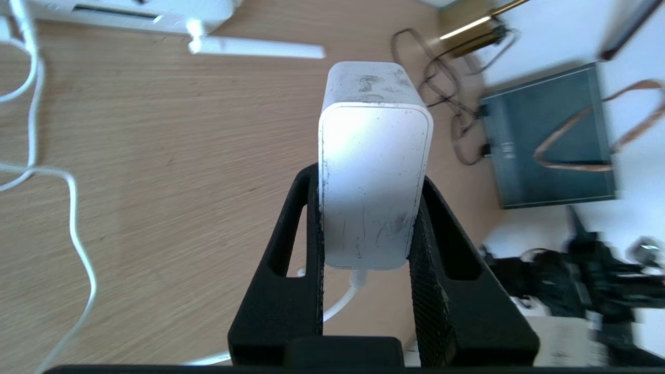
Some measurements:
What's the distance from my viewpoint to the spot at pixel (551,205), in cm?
86.1 cm or so.
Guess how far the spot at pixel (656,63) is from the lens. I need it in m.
Roughly 0.685 m.
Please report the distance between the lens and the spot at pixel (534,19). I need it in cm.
Around 83.3 cm.
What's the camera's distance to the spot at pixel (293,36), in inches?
Roughly 15.9 in.
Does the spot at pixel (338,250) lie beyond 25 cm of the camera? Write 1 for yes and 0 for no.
0
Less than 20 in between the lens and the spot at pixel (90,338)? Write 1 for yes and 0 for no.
1
